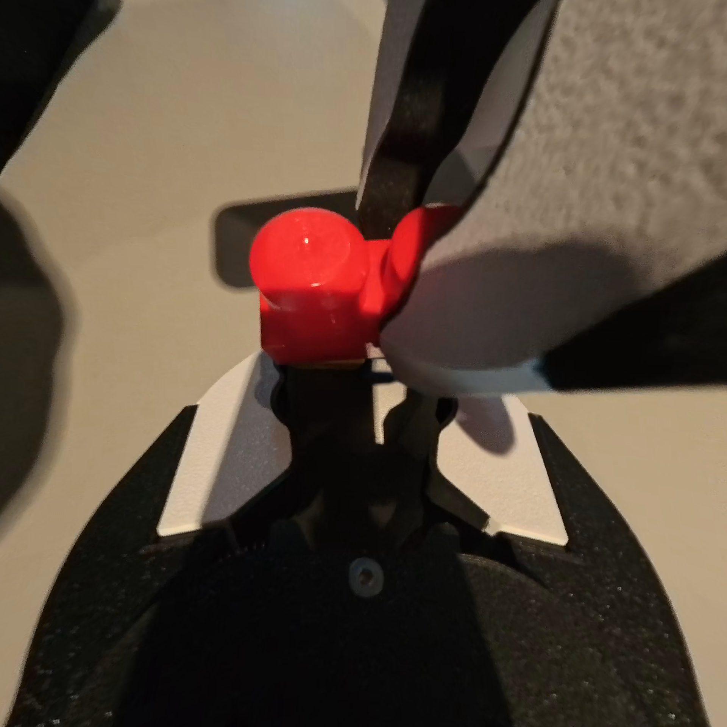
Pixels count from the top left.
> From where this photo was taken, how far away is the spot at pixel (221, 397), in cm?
about 9.0 cm
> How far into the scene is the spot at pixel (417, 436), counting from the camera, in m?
about 0.141 m
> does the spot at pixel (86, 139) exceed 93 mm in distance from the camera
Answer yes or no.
yes
